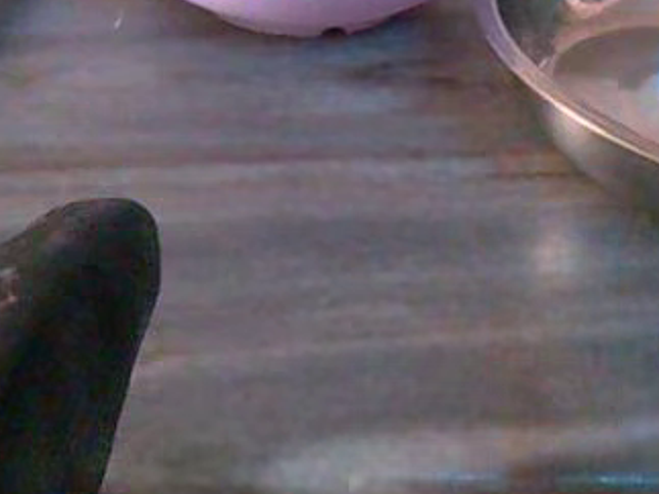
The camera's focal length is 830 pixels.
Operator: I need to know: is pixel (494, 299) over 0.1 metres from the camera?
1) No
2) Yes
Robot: 2)
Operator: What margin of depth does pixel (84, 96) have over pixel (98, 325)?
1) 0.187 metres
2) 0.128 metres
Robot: 2)
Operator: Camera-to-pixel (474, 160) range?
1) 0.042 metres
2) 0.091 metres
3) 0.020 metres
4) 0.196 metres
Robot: 4)
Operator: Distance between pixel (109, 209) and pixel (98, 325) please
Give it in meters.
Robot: 0.019 metres.
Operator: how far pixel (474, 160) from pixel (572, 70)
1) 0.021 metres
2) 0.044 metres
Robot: 2)
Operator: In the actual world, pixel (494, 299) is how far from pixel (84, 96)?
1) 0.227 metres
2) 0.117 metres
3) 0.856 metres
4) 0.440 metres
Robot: 2)
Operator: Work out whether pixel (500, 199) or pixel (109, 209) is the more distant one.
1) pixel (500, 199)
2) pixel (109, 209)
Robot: 1)
